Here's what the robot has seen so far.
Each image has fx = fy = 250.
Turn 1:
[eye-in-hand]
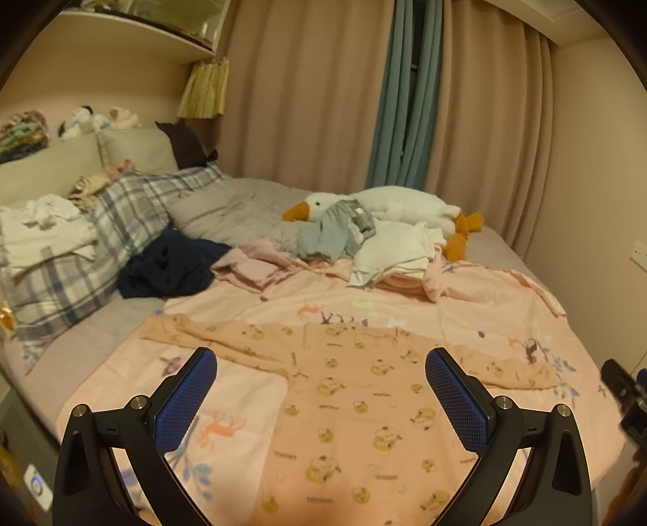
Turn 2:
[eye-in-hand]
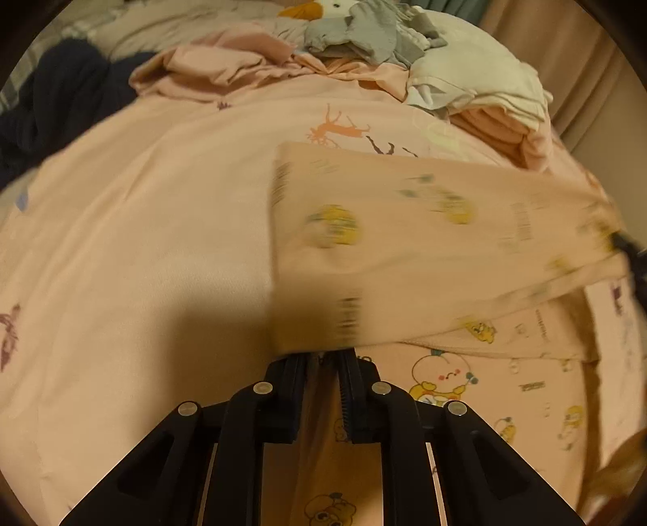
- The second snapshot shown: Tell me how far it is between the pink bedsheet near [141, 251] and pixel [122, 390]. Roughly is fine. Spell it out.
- Eight centimetres.
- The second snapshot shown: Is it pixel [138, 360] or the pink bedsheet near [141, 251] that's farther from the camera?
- The pink bedsheet near [141, 251].
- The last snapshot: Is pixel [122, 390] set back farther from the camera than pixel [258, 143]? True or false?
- False.
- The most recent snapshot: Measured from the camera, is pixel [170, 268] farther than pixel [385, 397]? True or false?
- True.
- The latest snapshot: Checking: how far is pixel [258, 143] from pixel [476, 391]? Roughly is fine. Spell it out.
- Twenty-four centimetres.
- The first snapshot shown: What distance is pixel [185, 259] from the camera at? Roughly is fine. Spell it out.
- Fifty-six centimetres.
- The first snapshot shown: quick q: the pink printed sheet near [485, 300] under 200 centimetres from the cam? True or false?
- True.
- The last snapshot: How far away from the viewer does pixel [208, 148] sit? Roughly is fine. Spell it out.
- Seventeen centimetres.
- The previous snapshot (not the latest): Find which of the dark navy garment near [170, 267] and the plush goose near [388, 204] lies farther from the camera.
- The plush goose.
